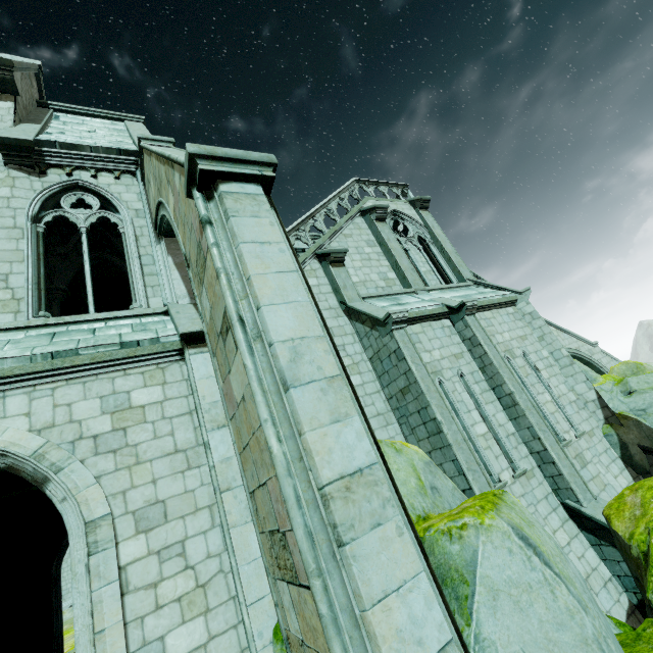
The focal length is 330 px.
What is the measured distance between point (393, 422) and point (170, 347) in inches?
243

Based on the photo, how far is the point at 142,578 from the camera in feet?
15.4

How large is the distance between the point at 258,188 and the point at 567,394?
1255 cm

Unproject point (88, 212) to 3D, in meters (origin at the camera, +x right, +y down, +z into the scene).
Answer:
(-6.15, -2.93, 8.42)

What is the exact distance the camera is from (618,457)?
34.6ft

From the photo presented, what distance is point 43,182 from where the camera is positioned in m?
8.37

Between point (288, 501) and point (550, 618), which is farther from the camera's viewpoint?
point (550, 618)

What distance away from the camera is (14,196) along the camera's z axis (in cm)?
783

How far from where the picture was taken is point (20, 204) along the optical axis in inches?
307

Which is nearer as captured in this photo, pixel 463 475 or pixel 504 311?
pixel 463 475

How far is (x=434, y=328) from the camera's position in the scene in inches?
415

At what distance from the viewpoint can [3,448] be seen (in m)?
4.80

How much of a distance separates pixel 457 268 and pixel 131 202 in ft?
40.2

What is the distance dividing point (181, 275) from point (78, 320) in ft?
7.57

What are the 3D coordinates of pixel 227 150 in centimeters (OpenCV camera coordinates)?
(-105, -187, 346)

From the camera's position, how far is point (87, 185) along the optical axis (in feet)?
28.6

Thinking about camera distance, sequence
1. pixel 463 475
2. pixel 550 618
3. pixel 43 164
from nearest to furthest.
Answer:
1. pixel 550 618
2. pixel 463 475
3. pixel 43 164

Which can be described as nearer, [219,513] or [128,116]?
[219,513]

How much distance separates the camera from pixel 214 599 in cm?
488

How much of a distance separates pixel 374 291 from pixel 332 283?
5.85 feet

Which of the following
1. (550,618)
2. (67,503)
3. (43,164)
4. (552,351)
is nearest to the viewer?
(550,618)

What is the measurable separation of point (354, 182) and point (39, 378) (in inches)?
541

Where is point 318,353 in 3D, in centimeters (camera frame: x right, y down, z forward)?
(-6, 23, 273)
